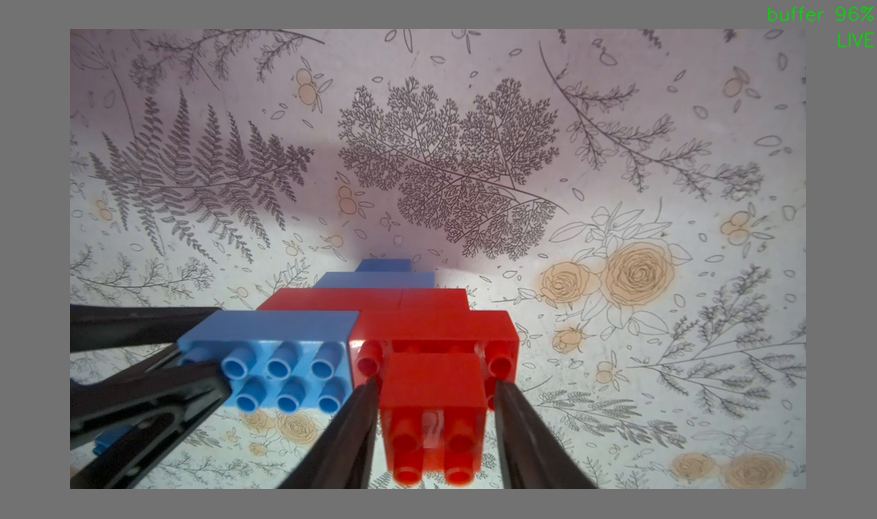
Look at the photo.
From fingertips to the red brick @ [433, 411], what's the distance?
About 0.7 in from the red brick @ [433, 411].
